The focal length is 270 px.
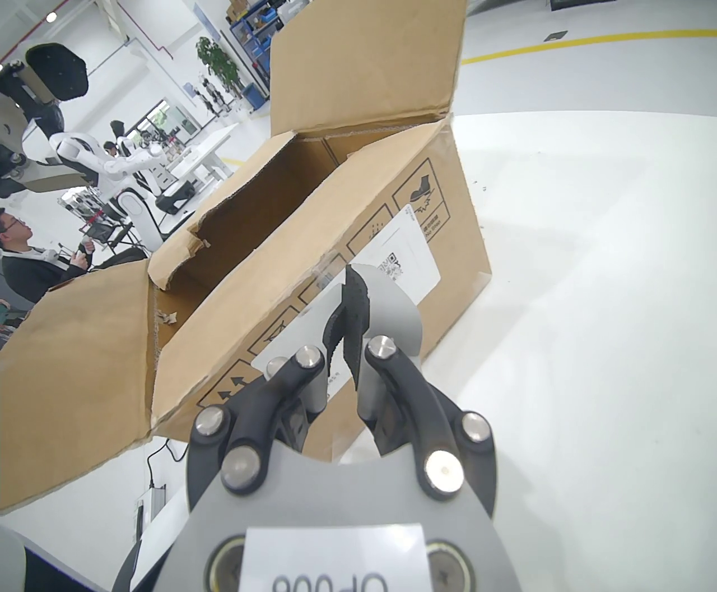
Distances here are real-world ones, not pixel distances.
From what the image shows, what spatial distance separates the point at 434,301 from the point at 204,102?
7504 millimetres

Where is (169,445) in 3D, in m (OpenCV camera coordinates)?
(-0.865, 0.764, 1.249)

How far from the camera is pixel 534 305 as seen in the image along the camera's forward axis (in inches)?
8.74

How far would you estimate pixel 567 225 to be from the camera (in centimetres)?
24.2

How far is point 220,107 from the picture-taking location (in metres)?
5.746

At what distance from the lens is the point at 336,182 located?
19.7cm

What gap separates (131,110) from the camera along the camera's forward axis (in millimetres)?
5520

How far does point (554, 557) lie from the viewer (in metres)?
0.136

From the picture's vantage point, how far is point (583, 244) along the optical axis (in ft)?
0.739

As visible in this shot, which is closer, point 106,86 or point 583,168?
point 583,168

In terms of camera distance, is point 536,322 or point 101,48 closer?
point 536,322

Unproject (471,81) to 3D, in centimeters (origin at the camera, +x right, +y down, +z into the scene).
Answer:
(83.4, -140.6, 174.8)

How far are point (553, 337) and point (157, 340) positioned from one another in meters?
0.309

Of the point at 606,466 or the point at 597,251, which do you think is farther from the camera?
the point at 597,251

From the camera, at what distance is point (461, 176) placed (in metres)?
0.177

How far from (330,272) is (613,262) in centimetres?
23.4

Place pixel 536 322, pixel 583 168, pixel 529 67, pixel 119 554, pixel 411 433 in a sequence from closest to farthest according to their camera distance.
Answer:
1. pixel 411 433
2. pixel 536 322
3. pixel 583 168
4. pixel 119 554
5. pixel 529 67

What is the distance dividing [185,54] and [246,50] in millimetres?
1608

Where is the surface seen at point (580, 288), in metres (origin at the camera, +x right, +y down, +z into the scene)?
(0.188, 0.002, 0.209)

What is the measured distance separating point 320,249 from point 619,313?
223mm

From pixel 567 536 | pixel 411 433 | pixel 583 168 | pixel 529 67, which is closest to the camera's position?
pixel 411 433

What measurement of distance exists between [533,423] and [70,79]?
48.9 centimetres

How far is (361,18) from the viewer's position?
194 mm
